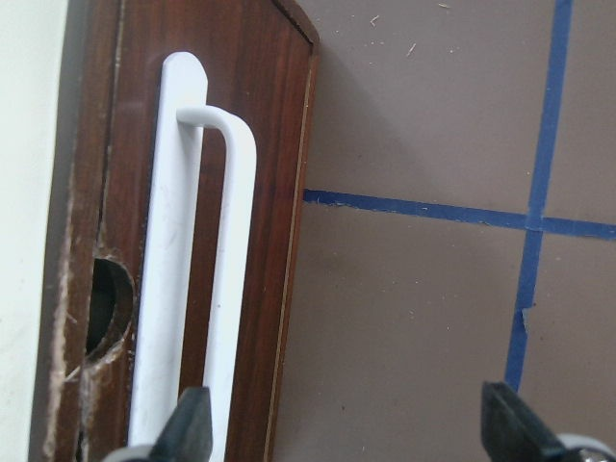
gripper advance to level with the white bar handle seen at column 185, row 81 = 1.2 in
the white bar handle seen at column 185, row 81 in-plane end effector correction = 2.4 in to the left, 4.6 in up
